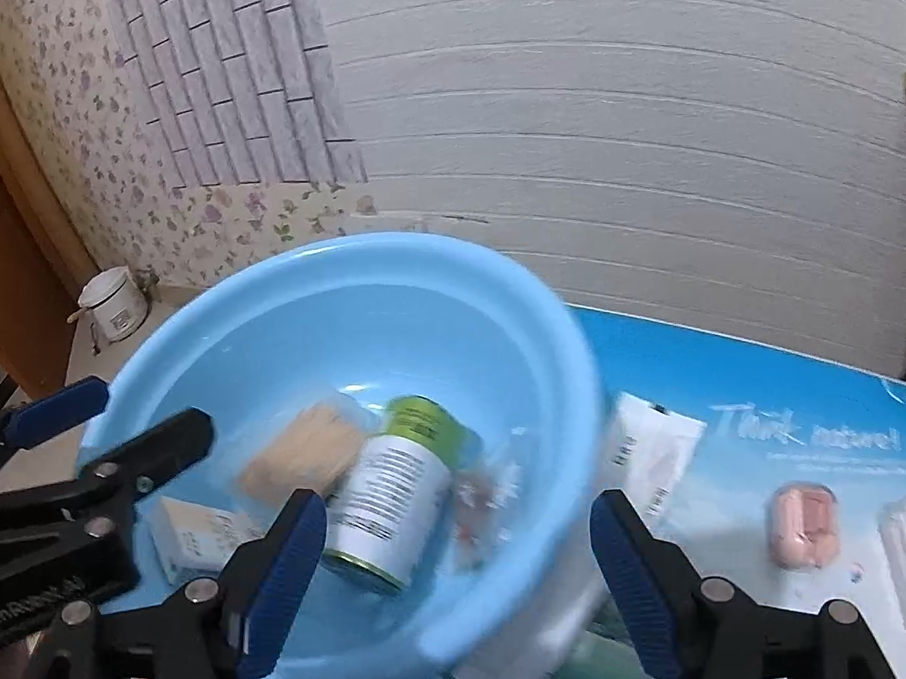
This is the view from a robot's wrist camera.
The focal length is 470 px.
The real width of the green-capped white bottle is roughly 5.0 centimeters.
The camera sees the round blue plastic basin at a depth of 22.6 centimeters.
